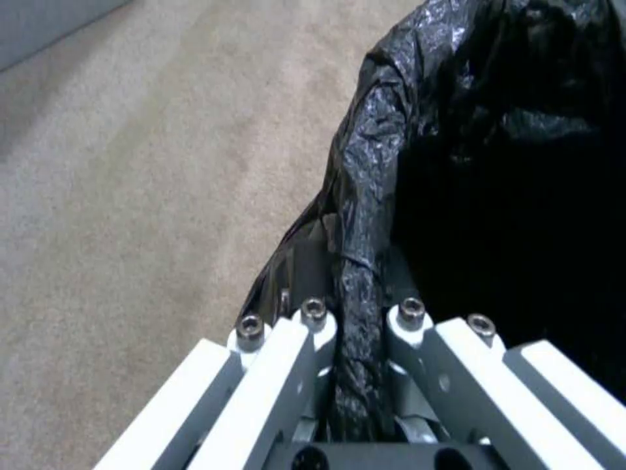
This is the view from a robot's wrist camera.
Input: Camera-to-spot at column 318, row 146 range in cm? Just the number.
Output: 63.5
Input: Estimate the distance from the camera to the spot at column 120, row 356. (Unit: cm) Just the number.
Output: 37.3
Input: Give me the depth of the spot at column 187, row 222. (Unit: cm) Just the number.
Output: 47.6
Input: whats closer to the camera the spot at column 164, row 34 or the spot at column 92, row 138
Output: spot at column 92, row 138
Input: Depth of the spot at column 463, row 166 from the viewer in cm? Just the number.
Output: 17.9
